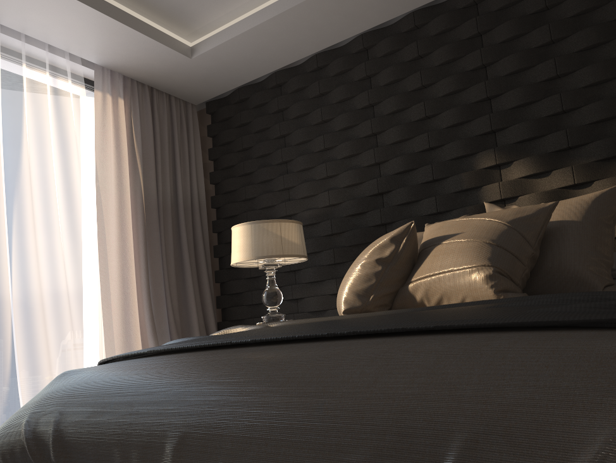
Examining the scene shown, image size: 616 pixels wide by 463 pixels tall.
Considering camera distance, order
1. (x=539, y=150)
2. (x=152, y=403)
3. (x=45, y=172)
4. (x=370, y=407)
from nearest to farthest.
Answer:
1. (x=370, y=407)
2. (x=152, y=403)
3. (x=539, y=150)
4. (x=45, y=172)

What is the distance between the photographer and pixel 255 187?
14.0 feet

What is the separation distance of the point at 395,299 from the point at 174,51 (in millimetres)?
2529

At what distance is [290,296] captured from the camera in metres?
3.95

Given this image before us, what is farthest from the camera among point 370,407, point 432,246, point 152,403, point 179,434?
point 432,246

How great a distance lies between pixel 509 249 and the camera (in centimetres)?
199

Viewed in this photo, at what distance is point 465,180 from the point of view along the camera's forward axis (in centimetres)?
312

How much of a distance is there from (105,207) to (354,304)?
2.30m

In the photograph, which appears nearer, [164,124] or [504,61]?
[504,61]

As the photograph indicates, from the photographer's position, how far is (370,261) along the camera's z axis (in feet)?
7.32

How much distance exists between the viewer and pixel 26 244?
339cm

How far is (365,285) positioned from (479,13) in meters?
1.96

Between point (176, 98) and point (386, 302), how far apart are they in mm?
3105

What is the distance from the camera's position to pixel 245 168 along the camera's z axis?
14.2ft

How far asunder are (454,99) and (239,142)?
71.9 inches

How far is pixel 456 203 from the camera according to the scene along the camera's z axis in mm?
3180

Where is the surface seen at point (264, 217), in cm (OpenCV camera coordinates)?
(-32, -10, 422)

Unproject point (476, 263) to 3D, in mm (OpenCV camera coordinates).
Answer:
(607, 117, 1958)

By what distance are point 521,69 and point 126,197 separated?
2698 mm

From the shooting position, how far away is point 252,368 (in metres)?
1.22

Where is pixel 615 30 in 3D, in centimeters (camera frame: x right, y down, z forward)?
(156, -102, 266)

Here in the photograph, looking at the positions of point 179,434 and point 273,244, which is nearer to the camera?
point 179,434

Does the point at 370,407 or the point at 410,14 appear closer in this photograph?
the point at 370,407
